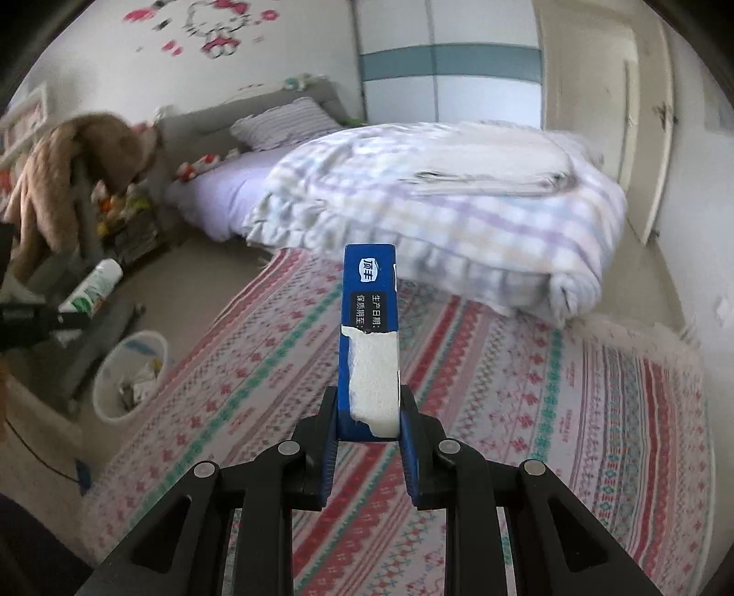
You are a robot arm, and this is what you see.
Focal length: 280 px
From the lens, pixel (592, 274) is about 21 centimetres away.
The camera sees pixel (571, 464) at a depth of 19 centimetres.
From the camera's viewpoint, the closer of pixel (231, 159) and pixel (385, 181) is pixel (385, 181).
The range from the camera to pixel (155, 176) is 115 centimetres.
